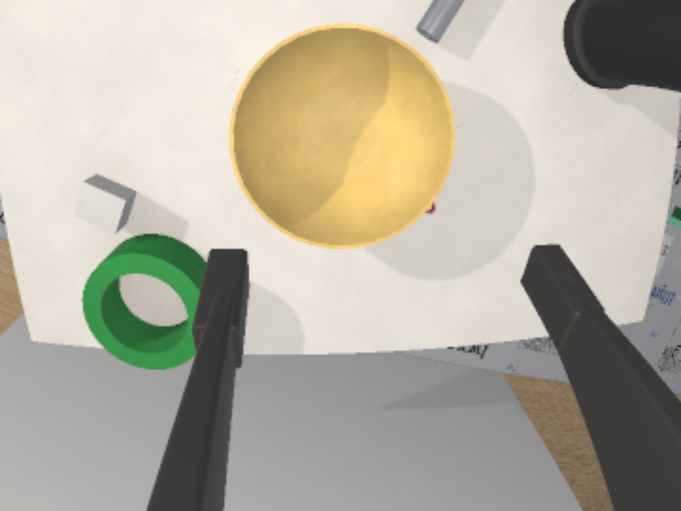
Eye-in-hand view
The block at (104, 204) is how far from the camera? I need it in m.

about 0.343 meters

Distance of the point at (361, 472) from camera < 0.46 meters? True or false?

false

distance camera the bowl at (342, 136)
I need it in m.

about 0.368 meters

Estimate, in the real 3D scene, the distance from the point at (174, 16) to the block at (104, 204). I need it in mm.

about 162 millimeters

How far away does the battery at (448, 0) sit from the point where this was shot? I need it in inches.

about 12.6 inches

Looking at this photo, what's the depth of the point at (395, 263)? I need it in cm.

about 41.7 centimeters

